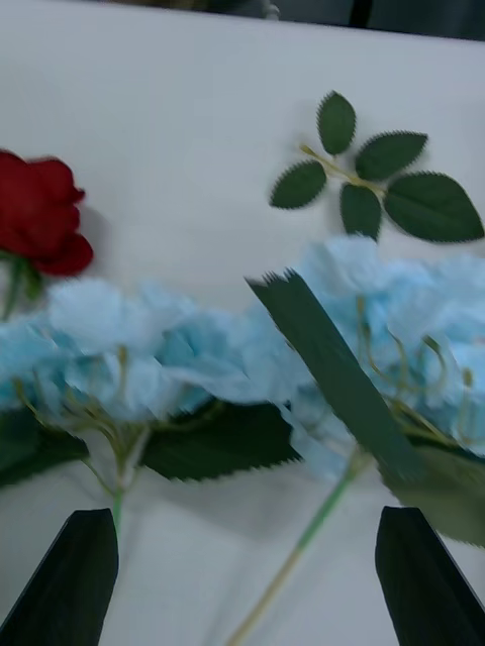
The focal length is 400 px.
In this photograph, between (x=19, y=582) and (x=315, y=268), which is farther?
(x=19, y=582)

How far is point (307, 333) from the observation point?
142 millimetres

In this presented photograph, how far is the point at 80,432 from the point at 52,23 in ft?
1.20

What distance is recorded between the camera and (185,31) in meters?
0.35

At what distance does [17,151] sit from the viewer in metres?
0.31

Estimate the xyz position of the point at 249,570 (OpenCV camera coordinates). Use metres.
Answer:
(0.006, 0.136, 0.218)

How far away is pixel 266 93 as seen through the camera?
0.32 m

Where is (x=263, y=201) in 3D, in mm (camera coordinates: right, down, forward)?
(19, -91, 292)

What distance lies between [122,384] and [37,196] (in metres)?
0.14

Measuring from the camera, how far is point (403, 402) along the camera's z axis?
0.633ft

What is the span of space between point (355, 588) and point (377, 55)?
15.59 inches

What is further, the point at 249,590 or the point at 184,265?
the point at 184,265

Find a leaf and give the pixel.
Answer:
(334, 373)

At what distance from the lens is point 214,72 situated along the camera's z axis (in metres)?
0.33

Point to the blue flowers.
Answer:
(201, 352)

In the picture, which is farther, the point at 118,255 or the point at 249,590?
the point at 118,255

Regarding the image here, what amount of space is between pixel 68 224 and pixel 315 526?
0.770ft

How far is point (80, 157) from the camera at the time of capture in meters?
0.31

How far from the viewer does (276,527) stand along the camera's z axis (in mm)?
224
